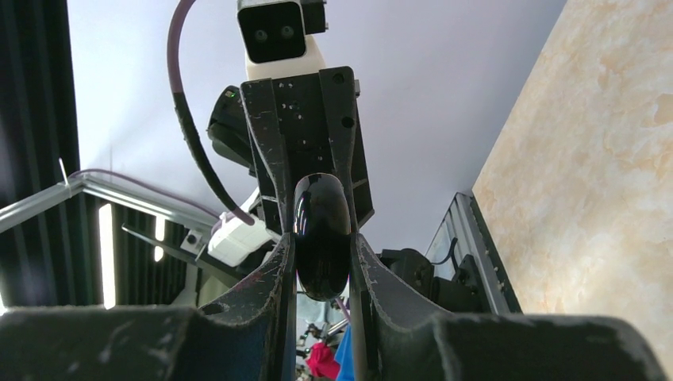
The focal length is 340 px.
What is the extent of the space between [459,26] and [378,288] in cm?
65.2

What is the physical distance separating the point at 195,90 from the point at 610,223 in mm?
757

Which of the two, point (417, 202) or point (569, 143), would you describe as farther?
point (417, 202)

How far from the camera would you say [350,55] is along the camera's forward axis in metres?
0.668

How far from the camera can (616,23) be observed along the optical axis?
0.385 m

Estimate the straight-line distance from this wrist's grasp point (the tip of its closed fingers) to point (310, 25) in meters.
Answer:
0.159

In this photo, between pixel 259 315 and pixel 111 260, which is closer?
pixel 259 315

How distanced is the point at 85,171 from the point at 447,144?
2.954 ft

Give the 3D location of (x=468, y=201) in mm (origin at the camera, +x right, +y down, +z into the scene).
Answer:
(272, 17, 706)

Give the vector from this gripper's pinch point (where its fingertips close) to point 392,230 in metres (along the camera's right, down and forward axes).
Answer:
(0.137, 0.070, 0.672)

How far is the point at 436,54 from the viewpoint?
0.640 m

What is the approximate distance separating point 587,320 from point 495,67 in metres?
0.699

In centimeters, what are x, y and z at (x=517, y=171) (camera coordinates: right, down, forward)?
(27.0, -3.3, 51.1)

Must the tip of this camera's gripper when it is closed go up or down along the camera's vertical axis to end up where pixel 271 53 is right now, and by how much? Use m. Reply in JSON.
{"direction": "up", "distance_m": 0.118}

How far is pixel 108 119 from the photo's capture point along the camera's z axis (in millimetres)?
820

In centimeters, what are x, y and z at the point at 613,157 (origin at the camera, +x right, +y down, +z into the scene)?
(26.5, -3.4, 32.5)

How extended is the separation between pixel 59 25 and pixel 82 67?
1.673 meters

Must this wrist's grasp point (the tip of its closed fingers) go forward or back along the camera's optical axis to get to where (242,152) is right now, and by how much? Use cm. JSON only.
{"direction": "forward", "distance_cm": 17.8}

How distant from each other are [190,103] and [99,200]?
8.081 feet

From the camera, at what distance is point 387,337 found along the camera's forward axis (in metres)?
0.058

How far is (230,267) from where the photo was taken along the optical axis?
536mm

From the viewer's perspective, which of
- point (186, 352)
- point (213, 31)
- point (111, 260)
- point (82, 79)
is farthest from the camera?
point (111, 260)

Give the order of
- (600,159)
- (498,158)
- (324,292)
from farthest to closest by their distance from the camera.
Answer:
(498,158), (600,159), (324,292)

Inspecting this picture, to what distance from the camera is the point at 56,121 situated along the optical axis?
2.078 meters

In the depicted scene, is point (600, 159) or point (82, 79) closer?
point (600, 159)

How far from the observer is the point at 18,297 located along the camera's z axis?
7.195ft

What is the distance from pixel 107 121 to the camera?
2.701 feet
